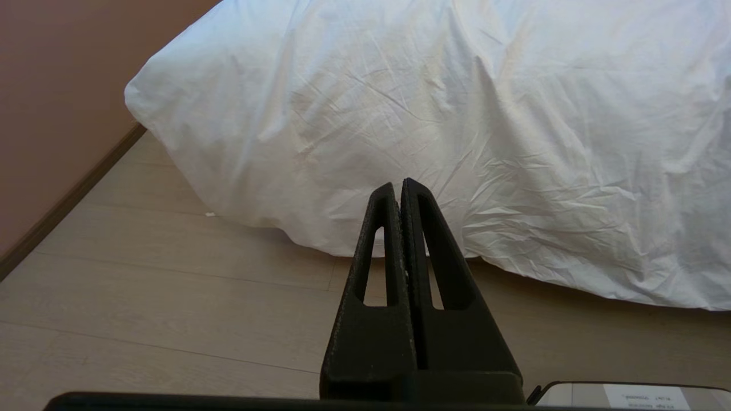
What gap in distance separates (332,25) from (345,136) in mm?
171

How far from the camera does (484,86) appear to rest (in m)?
0.534

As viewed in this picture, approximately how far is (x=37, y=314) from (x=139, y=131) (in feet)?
2.400

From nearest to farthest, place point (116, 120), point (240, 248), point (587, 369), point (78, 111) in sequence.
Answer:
point (587, 369) < point (240, 248) < point (78, 111) < point (116, 120)

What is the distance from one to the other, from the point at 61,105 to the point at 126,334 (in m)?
0.735

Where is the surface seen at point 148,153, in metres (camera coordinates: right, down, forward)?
(-0.791, -0.202, 1.336)

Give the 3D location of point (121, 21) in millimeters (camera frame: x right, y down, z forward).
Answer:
(-857, -652, 1284)

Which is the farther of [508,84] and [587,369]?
[587,369]

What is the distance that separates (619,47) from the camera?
509mm

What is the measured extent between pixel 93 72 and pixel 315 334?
1.113m

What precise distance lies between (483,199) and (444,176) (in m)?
0.083

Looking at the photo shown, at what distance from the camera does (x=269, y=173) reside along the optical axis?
2.195 feet

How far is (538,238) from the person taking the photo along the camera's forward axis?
2.068ft

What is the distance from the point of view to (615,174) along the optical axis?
528 millimetres

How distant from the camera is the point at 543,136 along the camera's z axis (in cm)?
53.5

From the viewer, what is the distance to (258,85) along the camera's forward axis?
60.7 centimetres

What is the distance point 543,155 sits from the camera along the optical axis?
1.774ft

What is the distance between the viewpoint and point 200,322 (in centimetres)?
88.3

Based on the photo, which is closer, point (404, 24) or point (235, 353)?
point (404, 24)

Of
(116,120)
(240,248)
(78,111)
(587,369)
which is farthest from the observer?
(116,120)

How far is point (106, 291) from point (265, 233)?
424mm

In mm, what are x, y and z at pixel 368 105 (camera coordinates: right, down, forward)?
(-1, -162, 582)
